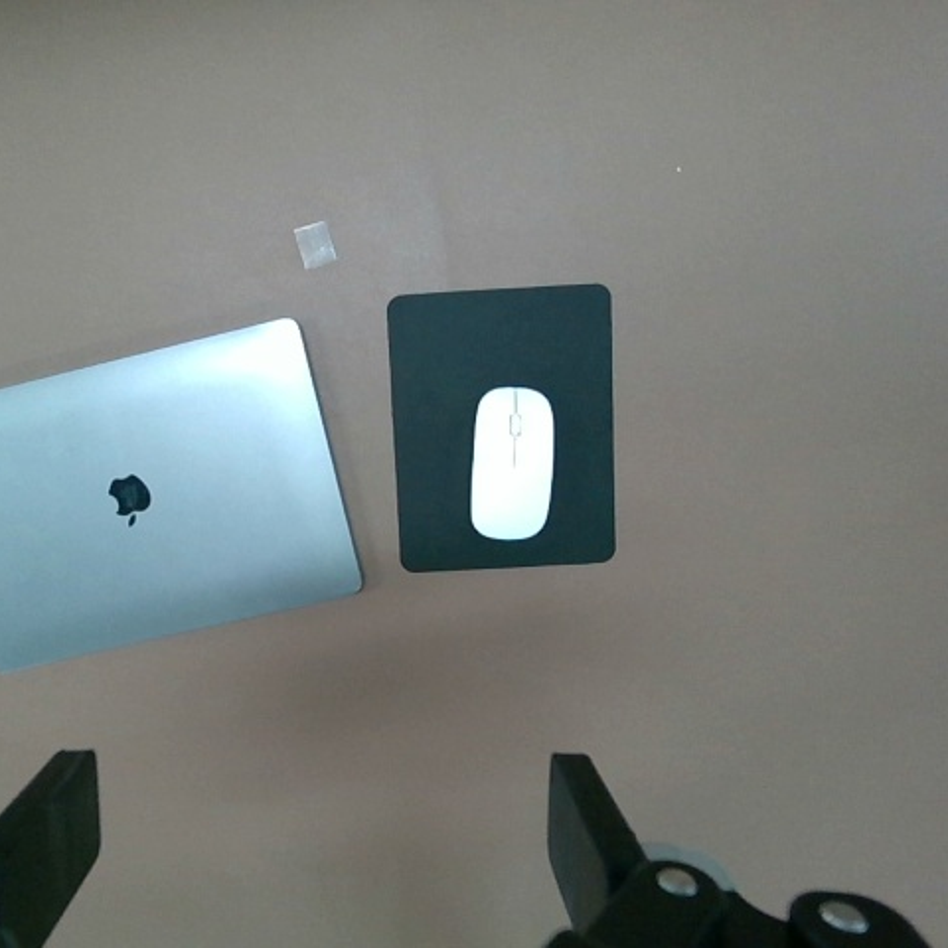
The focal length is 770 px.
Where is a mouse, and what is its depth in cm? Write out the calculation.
Pixel: (510, 465)
Edge pixels: (508, 540), (516, 388)
Size in pixels = sqrt((516 - 508)^2 + (540 - 388)^2) = 152 px
Physical size ≈ 11.3 cm
Depth = focal length * physical size / size in pixels = 770 * 11.3 / 152 = 57.2 cm
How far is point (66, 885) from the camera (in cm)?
13.5
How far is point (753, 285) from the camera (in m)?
0.549
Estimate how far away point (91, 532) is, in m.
0.575
